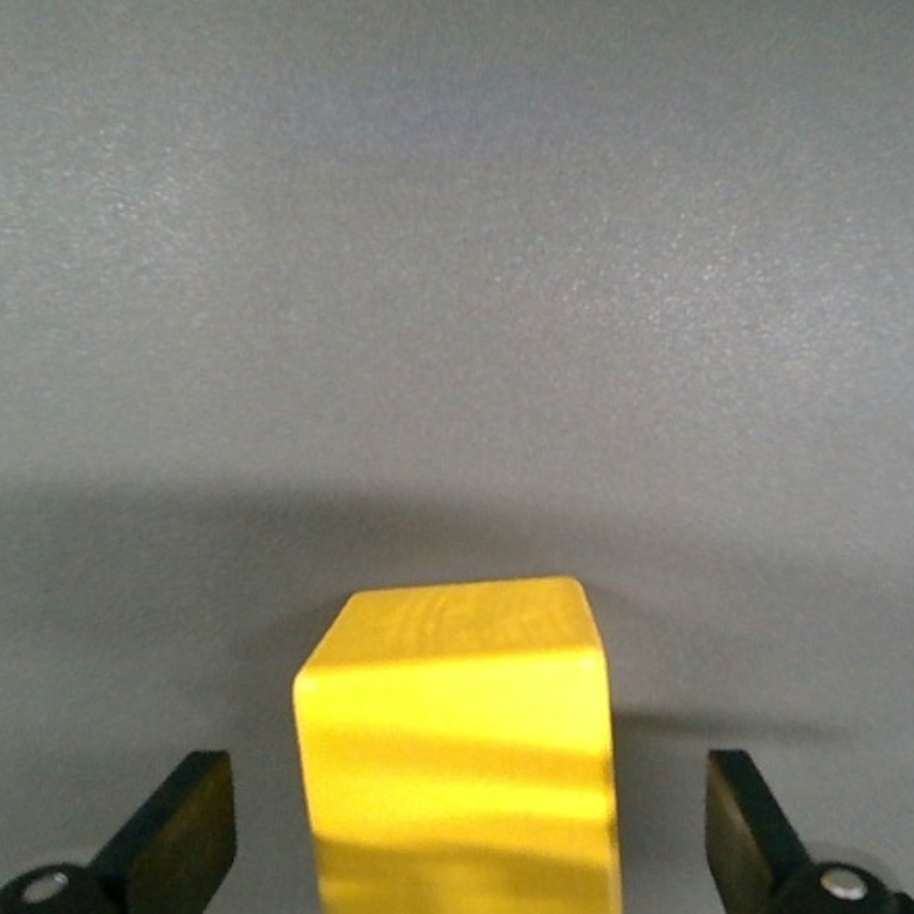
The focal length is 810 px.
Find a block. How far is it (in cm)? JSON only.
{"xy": [460, 764], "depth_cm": 11.6}
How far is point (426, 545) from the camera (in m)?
0.17
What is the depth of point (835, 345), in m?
0.17
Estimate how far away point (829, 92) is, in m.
0.16
